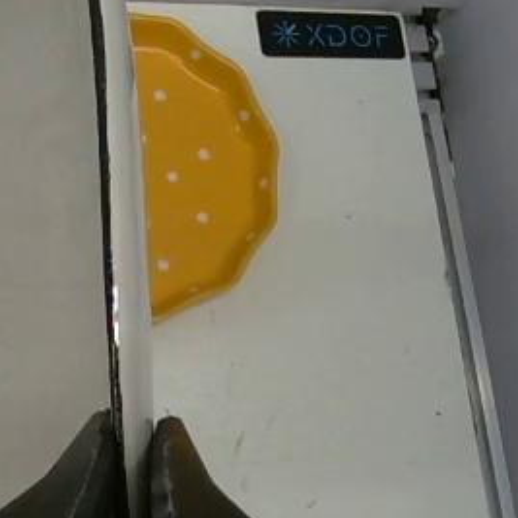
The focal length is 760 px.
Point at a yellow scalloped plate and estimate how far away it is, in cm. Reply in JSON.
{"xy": [210, 142], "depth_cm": 48.1}
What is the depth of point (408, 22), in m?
0.555
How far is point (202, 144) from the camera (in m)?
0.480
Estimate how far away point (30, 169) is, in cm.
17.3
